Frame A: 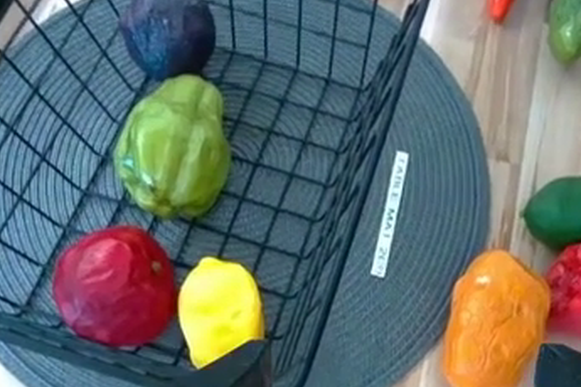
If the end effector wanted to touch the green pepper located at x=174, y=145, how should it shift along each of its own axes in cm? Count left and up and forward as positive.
[+12.2, +1.8, +22.4]
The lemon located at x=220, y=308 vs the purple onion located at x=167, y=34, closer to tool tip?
lemon
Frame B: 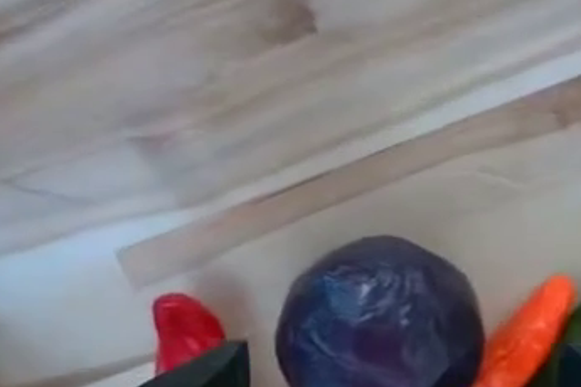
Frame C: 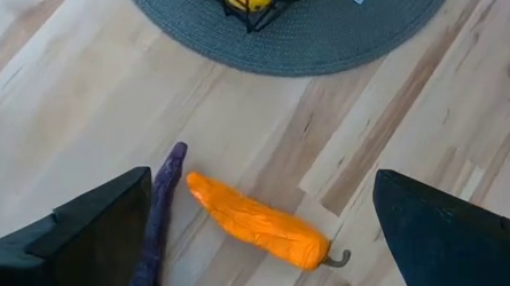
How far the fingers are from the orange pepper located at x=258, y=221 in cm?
18.8
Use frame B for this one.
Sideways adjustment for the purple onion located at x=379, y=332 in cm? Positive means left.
+0.6
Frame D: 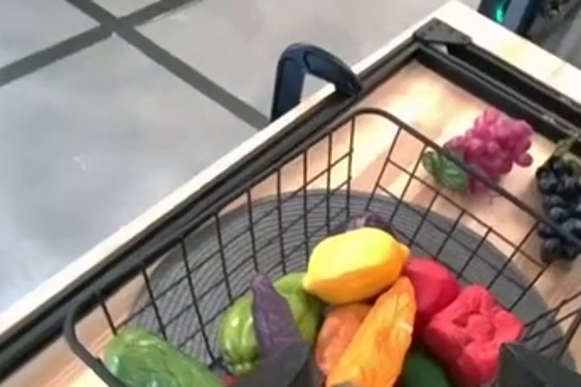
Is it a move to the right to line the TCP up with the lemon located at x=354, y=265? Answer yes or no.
no
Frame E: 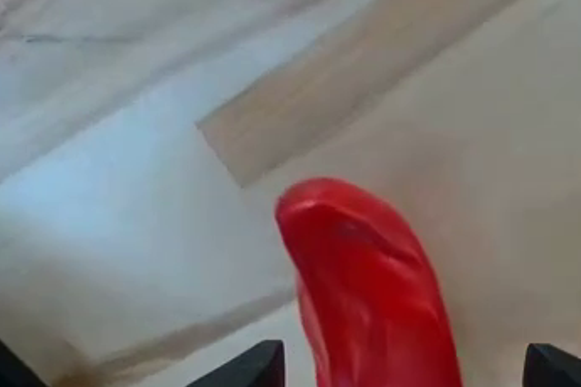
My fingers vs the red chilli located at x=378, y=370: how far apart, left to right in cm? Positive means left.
+0.8
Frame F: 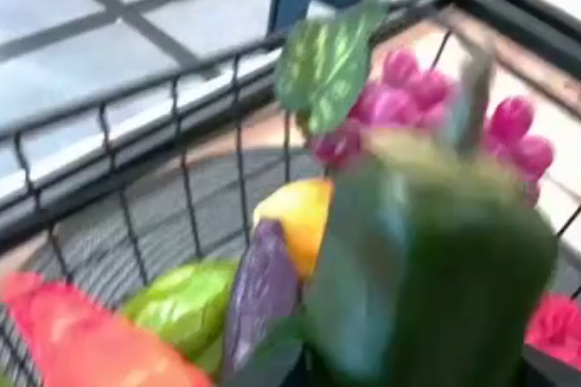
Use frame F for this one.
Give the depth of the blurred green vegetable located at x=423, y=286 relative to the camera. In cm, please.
8.2
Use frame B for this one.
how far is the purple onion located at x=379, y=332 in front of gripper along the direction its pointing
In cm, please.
4.7
